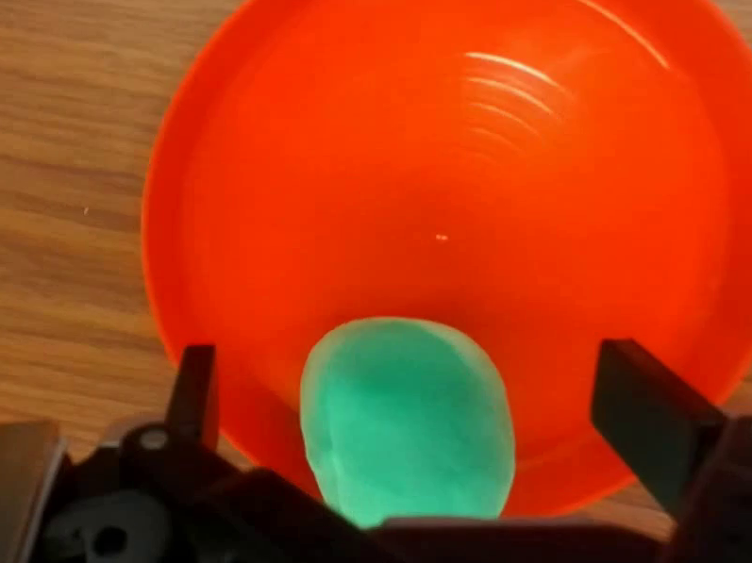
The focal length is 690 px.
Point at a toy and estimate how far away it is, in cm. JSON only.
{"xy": [408, 424], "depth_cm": 18.1}
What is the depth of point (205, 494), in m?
0.093
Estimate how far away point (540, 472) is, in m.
0.233
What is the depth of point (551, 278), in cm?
22.4
